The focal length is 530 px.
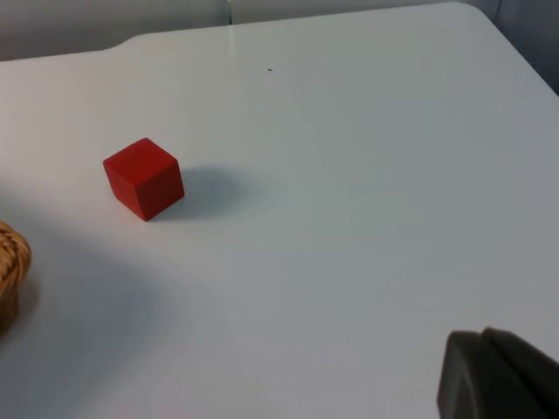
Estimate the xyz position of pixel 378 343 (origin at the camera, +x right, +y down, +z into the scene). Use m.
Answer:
(0.079, 0.094, 0.423)

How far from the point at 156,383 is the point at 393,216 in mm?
262

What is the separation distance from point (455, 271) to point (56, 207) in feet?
1.244

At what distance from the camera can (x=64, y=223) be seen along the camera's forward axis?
508 millimetres

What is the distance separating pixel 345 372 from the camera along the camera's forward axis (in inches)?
16.05

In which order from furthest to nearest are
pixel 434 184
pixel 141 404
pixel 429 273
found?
pixel 434 184 > pixel 429 273 > pixel 141 404

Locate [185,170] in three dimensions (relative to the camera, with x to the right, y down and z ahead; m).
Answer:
(-0.097, -0.057, 0.555)

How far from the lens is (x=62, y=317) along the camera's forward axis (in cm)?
44.2

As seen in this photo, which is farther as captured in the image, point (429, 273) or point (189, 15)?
point (189, 15)

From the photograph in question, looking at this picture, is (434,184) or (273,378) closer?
(273,378)

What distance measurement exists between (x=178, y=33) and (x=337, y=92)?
0.247m

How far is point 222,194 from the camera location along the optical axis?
53.3 cm

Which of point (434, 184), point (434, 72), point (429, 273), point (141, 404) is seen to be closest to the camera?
point (141, 404)

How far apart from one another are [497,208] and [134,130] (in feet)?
1.285

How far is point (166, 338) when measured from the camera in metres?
0.428

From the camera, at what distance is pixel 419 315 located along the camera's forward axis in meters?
0.440

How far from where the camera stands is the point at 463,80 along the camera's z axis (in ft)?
2.147

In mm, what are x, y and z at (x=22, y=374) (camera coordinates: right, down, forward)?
(-195, 114, 409)

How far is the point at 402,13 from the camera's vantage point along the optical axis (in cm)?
76.0

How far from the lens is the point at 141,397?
15.60 inches

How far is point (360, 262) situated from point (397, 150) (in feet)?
0.522

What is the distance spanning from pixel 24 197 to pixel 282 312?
0.287m
